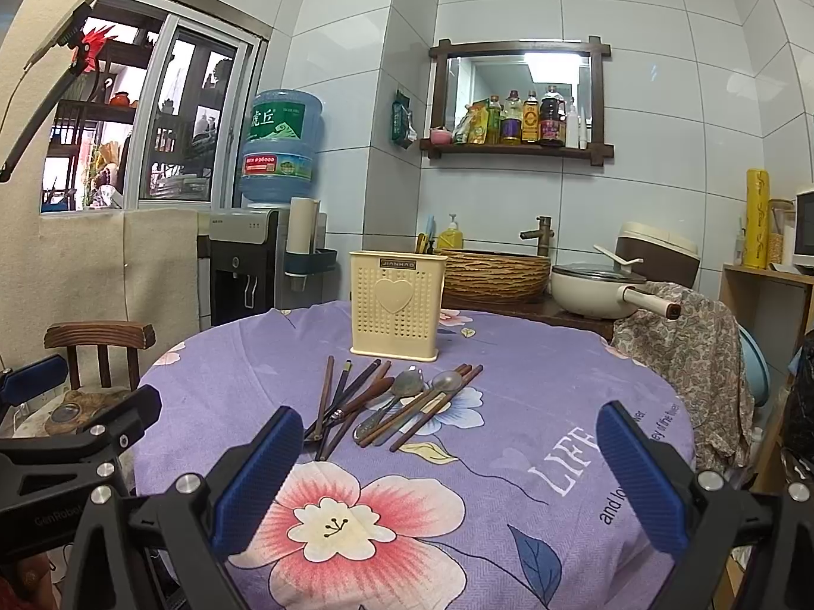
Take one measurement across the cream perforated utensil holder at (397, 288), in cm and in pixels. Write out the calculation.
Actual size: about 13.1 cm
Edge pixels: (352, 302), (439, 309)
Size in pixels = sqrt((439 - 352)^2 + (309 - 302)^2) = 87 px
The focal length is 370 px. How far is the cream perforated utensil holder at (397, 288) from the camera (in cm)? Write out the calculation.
Distance from the camera = focal length * actual size / size in pixels = 370 * 13.1 / 87 = 55.7 cm
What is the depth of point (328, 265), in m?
1.112
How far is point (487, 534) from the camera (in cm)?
19.8
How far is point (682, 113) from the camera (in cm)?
109.2
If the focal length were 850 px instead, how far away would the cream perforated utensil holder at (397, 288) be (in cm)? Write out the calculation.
Distance from the camera = focal length * actual size / size in pixels = 850 * 13.1 / 87 = 128.0 cm
